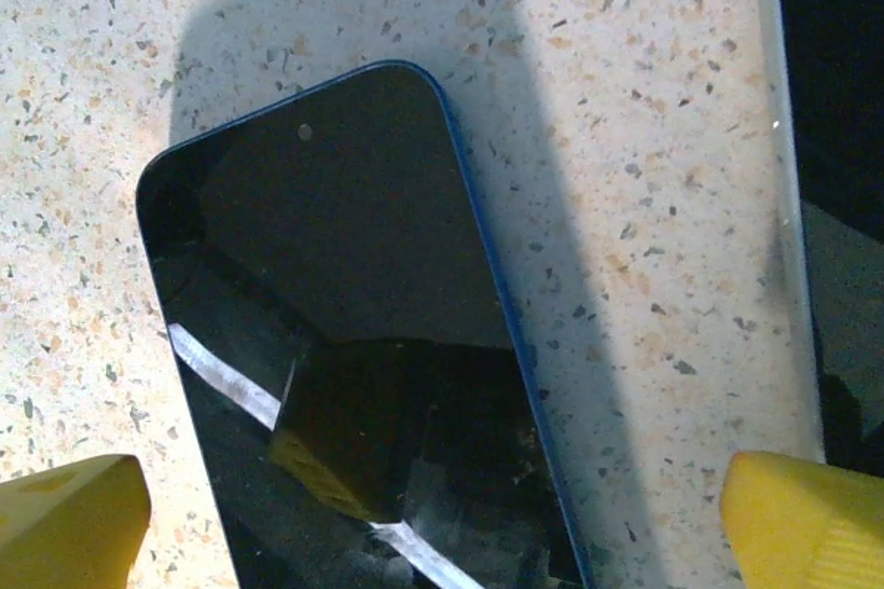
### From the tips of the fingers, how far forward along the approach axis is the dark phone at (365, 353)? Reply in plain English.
Projected onto the approach axis, the distance from the fingertips to the dark phone at (365, 353) comes to 0.026 meters.

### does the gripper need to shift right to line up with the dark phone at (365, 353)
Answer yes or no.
No

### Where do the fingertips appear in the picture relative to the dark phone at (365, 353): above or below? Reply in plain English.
The fingertips appear below the dark phone at (365, 353) in the picture.

